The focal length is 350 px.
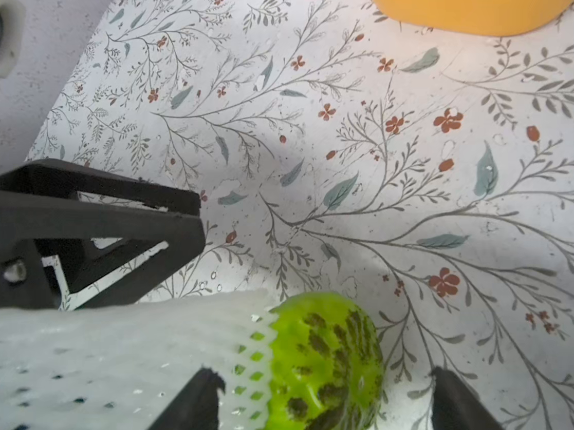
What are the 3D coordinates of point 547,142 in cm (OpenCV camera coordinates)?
(14.8, -3.8, 17.7)

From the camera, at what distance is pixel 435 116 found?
0.217 m

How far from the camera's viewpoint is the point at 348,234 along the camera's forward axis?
23.0cm

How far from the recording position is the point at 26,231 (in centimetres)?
12.8

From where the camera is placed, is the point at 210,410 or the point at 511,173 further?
the point at 511,173

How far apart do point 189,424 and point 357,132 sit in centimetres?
20.7

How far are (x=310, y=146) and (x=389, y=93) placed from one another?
70 mm

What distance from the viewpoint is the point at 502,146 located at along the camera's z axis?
19.0 cm

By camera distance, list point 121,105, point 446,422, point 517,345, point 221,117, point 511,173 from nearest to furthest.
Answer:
point 446,422, point 517,345, point 511,173, point 221,117, point 121,105

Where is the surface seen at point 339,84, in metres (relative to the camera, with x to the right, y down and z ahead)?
(0.043, -0.098, 0.269)

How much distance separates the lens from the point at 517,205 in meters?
0.177

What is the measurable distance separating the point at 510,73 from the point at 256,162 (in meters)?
0.196

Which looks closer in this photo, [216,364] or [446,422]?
[446,422]

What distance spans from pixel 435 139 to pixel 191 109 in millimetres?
251

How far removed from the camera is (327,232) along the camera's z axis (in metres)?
0.239

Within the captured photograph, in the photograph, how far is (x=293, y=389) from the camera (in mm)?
144

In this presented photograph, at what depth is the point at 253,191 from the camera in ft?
0.941

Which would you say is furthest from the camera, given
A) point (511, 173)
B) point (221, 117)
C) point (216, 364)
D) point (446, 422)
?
point (221, 117)

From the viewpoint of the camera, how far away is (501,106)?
0.640 ft

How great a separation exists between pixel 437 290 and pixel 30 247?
187 mm

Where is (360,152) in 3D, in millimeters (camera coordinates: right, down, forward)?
(54, -43, 241)

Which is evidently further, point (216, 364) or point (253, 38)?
point (253, 38)

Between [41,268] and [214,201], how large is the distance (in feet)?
0.575
